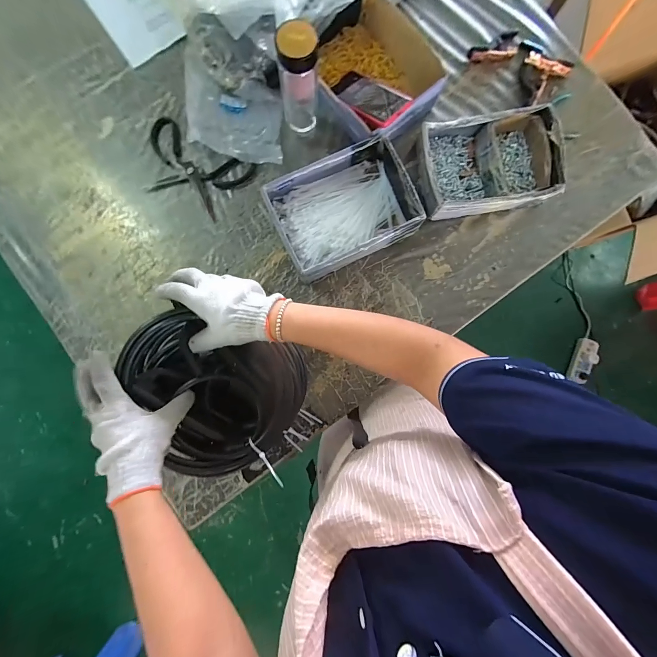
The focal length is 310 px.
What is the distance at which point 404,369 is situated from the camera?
344 millimetres

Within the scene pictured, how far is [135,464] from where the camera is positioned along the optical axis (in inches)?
13.82

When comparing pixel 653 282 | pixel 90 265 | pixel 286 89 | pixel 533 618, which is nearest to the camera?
pixel 533 618

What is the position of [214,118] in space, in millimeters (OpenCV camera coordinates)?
(-226, -416, 615)

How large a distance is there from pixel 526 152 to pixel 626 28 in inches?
23.41

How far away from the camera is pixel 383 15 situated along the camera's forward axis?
0.597m

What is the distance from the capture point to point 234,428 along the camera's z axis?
0.500 meters

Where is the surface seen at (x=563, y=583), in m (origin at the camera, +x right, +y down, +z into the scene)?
(0.110, 0.119, 0.145)

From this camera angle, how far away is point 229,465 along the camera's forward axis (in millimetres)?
466

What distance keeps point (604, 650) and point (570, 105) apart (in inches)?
36.61

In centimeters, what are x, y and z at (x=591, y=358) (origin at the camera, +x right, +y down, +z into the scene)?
(109.3, 12.3, 129.4)

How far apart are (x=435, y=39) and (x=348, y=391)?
76.3 centimetres

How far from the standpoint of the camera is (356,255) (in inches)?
22.27

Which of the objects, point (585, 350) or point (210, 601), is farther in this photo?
point (585, 350)

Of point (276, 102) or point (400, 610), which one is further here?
point (276, 102)

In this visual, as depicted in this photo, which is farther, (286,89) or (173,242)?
(173,242)

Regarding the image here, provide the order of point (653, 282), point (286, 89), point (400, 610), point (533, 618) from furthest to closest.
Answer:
point (653, 282), point (286, 89), point (400, 610), point (533, 618)

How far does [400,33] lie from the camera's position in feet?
1.971

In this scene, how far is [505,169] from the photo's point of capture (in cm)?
62.7

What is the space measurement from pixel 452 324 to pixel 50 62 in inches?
38.15

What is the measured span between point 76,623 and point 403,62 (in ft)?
7.269

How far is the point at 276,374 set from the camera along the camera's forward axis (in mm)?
455

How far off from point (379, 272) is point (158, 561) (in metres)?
0.541
